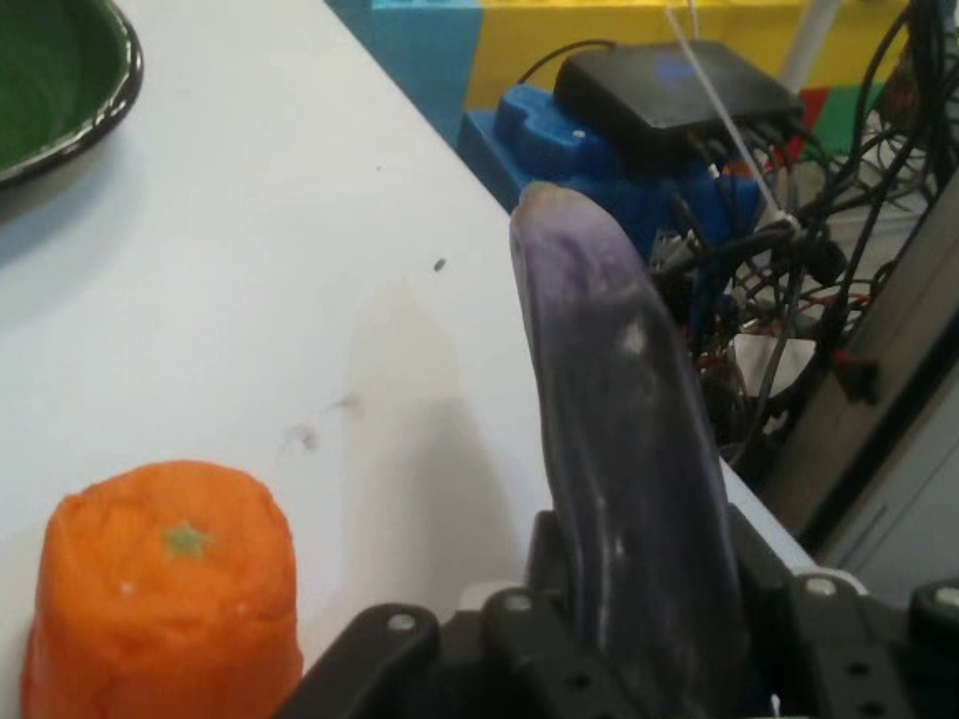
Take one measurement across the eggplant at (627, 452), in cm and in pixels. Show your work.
Actual size ≈ 2.9 cm
Edge pixels: (546, 467), (712, 437)
Size in pixels = sqrt((712 - 546)^2 + (467 - 437)^2) = 169 px
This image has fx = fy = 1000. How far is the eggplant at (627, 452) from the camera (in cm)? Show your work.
Distance from the camera = focal length * actual size / size in pixels = 1000 * 2.9 / 169 = 17.2 cm
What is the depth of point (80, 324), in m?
0.31
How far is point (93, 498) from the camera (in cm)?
19.2
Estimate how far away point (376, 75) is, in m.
0.47
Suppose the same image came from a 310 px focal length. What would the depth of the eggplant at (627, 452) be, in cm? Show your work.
Distance from the camera = focal length * actual size / size in pixels = 310 * 2.9 / 169 = 5.3 cm
